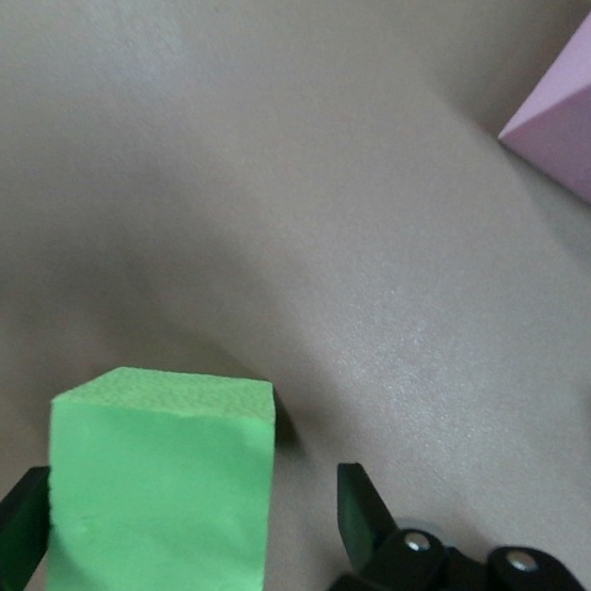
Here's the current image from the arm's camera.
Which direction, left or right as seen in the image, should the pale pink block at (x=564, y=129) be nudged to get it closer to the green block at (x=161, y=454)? left
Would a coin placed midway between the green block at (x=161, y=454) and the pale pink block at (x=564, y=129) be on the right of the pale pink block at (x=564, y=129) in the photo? no
